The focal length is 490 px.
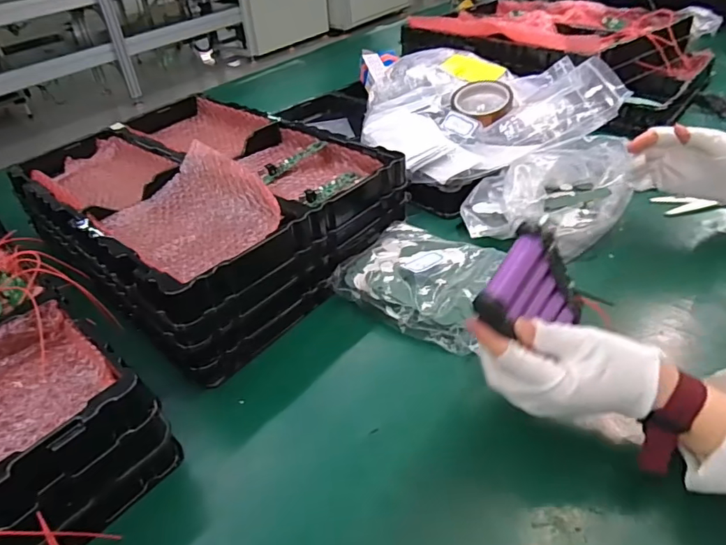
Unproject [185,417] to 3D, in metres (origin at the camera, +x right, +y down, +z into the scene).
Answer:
(-0.177, 0.144, 0.472)

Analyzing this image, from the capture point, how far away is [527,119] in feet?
2.547

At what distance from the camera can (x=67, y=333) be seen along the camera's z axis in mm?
467

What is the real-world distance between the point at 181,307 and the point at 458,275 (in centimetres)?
30.6

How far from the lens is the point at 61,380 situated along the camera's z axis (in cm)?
41.6

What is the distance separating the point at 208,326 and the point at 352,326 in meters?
0.168

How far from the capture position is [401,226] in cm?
63.4

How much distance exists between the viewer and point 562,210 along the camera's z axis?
641 mm

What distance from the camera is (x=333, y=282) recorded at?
58.6 centimetres

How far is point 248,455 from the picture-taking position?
0.451 meters

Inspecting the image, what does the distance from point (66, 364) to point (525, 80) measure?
0.804 meters

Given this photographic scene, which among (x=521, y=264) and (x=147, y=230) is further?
(x=147, y=230)

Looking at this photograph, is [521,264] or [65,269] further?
[65,269]

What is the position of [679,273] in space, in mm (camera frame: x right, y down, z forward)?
(398, 0, 666)

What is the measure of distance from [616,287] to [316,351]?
15.23 inches

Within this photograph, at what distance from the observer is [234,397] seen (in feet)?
1.618

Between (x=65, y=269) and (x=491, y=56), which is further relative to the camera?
(x=491, y=56)

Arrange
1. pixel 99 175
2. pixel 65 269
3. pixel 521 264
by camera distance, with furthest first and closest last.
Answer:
pixel 99 175 → pixel 65 269 → pixel 521 264

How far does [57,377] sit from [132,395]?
4.13 inches

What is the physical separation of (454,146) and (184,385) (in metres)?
0.501

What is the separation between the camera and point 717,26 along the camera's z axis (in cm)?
119.7

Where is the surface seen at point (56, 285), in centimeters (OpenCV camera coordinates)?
(-32.0, 1.4, 48.0)

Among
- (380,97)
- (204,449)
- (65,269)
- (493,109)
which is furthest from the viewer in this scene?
(380,97)
